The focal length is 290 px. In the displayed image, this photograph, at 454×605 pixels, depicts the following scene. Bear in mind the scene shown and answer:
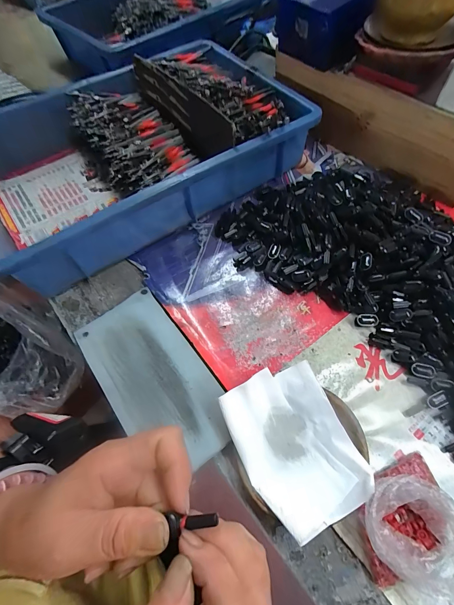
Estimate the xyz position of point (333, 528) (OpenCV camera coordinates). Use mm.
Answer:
(89, 187, 221)

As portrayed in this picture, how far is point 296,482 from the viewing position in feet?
0.759

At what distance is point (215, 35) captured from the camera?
22.82 inches

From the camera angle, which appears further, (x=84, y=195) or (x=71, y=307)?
(x=84, y=195)

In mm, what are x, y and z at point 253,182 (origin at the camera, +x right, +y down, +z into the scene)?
(42, -165, 422)

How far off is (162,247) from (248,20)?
52.7 cm

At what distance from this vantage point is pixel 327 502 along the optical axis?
21.7 cm

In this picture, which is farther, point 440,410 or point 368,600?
point 440,410

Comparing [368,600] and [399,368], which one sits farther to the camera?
[399,368]

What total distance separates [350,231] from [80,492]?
33.3 centimetres

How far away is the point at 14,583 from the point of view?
202mm

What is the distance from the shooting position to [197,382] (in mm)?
295

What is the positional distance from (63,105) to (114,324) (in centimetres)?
35.9

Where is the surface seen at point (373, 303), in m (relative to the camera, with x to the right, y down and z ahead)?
(0.165, 0.003, 0.310)

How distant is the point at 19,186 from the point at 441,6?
0.582 meters

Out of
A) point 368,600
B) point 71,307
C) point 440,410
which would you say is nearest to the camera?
point 368,600

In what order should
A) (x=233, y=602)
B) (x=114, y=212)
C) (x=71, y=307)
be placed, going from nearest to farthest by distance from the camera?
(x=233, y=602), (x=114, y=212), (x=71, y=307)

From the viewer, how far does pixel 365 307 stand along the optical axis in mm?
313

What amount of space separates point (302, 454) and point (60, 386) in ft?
1.316

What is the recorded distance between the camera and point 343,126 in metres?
0.445

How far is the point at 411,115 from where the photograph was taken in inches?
14.29

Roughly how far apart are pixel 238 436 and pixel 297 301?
0.165 metres

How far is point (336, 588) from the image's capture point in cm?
20.4
